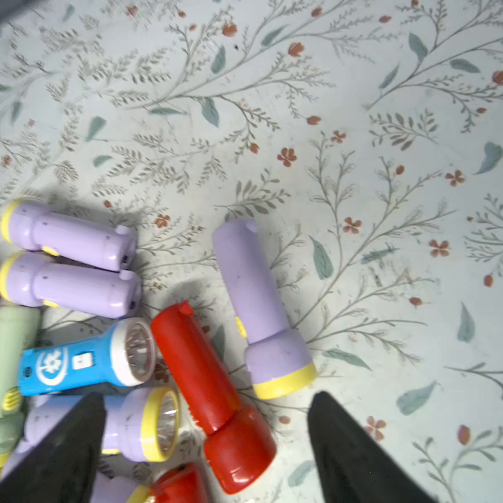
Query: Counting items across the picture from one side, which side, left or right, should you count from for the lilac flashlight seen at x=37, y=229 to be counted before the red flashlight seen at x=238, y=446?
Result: Left
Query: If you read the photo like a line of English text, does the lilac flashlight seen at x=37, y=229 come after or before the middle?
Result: Before
